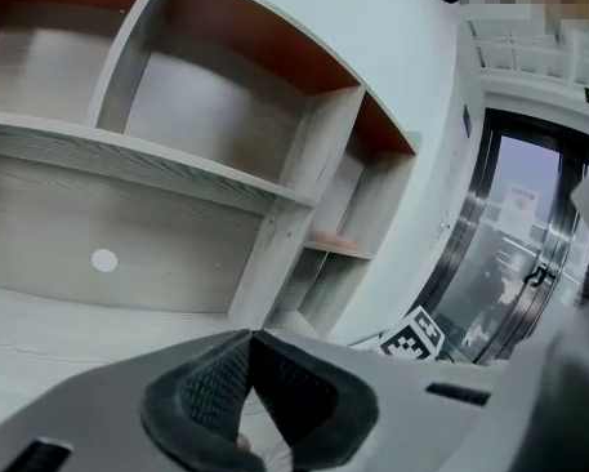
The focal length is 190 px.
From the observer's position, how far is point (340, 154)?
0.29 m

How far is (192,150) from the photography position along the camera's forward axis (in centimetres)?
28.1

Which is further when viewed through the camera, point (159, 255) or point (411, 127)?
point (411, 127)

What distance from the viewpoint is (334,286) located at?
0.56 m

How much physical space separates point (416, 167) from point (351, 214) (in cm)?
45.2

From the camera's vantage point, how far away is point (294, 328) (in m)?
0.54

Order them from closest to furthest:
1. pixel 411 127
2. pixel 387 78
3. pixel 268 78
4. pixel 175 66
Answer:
pixel 175 66 < pixel 268 78 < pixel 387 78 < pixel 411 127

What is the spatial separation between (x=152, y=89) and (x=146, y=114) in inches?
1.63

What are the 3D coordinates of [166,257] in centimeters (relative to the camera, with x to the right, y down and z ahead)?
(-24.8, 4.2, 32.6)

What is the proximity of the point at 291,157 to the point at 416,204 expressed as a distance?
29.79 inches

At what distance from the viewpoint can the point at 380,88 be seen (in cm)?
47.3

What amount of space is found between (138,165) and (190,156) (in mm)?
136

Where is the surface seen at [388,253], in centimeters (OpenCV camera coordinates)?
(43.0, 7.7, 87.3)

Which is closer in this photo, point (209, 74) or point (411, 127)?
point (209, 74)

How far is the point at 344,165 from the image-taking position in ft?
1.63

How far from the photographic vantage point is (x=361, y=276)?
0.51m

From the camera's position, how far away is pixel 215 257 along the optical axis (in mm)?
388

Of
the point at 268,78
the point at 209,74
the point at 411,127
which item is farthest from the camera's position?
the point at 411,127

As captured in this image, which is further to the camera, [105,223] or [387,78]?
[387,78]

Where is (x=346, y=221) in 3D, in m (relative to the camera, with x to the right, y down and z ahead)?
(0.149, -0.042, 0.565)

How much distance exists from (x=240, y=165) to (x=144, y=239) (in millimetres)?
227

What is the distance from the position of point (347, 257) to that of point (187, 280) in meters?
0.42

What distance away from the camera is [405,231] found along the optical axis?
899 mm
